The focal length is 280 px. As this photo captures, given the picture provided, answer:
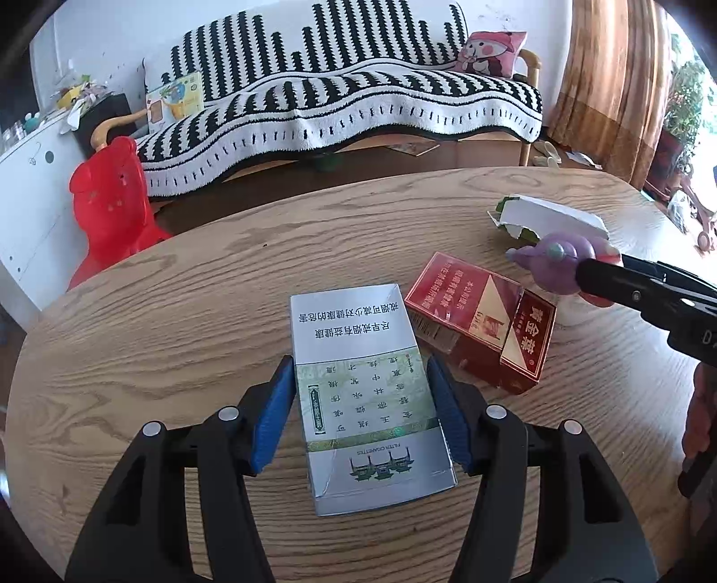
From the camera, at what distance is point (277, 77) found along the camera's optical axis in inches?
34.29

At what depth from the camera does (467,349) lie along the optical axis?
13.8 centimetres

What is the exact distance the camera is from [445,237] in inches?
8.53

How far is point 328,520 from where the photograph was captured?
0.329 feet

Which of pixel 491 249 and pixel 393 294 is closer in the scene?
pixel 393 294

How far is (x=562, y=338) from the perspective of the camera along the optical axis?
14.9 cm

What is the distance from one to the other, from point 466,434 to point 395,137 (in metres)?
0.85

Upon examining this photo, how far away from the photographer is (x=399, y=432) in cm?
9.5

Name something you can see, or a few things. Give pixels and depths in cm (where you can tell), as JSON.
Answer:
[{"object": "curtain", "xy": [614, 81]}, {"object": "wooden table", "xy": [179, 314], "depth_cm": 18.9}, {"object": "red plastic chair", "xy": [112, 206]}, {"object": "red cigarette pack", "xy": [484, 325], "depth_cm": 13.5}]

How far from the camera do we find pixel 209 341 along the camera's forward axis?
0.17 metres

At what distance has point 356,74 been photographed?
0.69 metres

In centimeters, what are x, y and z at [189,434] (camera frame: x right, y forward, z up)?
(-5.5, 6.8, -4.6)

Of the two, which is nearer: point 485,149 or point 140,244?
point 140,244

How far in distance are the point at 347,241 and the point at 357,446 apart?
0.17 m

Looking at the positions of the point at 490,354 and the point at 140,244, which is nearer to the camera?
the point at 490,354

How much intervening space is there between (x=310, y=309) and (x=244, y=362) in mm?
70

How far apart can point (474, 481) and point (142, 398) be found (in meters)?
0.22

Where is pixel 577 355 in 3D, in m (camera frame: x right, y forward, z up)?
(0.146, 0.139, -0.043)
